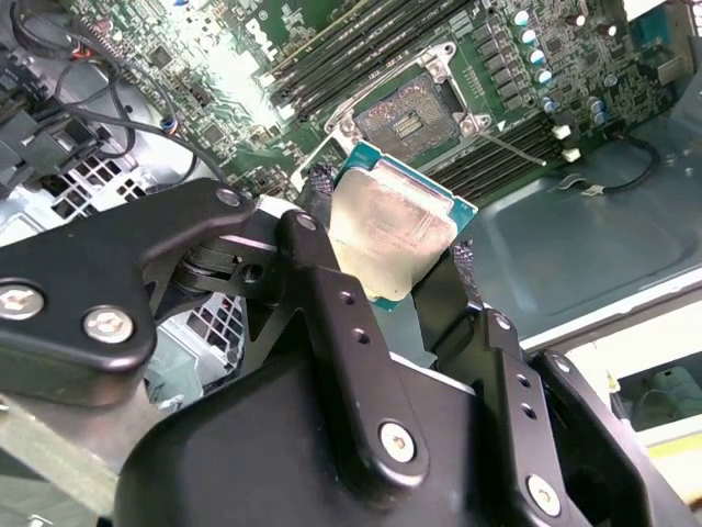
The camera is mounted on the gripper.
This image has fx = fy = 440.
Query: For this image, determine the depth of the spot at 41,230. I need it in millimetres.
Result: 272
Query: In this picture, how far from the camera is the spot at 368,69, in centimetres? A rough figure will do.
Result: 29
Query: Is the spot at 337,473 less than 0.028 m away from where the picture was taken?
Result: Nope
